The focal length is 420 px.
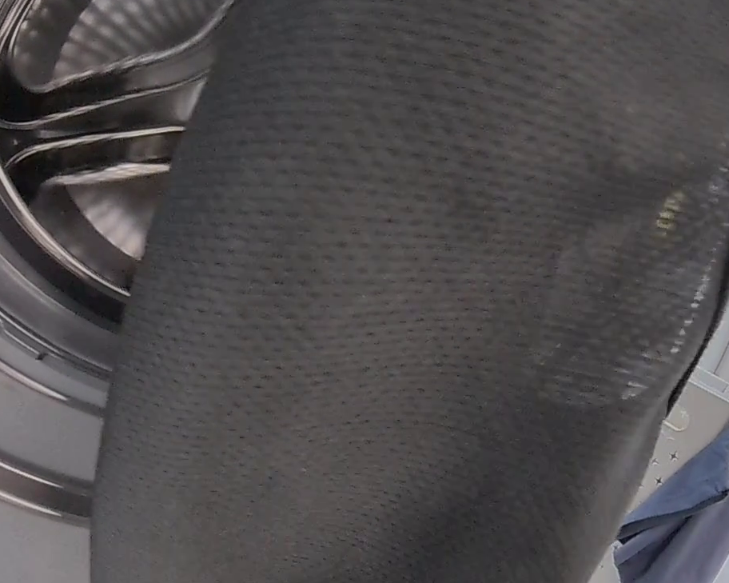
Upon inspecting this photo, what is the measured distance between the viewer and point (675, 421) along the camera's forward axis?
0.42 meters

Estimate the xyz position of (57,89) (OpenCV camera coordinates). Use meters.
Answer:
(-0.293, -0.209, 0.339)

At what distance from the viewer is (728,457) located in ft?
1.11

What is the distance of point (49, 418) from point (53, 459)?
0.80 inches

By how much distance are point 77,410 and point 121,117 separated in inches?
12.87

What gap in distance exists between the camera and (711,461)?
353 mm

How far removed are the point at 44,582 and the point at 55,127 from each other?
0.39 m

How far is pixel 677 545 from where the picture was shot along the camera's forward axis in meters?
0.35

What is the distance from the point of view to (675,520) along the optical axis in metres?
0.36

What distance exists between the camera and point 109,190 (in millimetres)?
382

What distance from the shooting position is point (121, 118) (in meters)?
0.36

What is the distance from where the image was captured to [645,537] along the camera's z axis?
0.38 metres

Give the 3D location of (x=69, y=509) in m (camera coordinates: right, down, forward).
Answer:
(-0.136, 0.092, 0.147)

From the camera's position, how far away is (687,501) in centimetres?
35.3

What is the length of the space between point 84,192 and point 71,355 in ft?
1.03

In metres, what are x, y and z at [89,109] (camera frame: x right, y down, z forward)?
(-0.259, -0.184, 0.350)
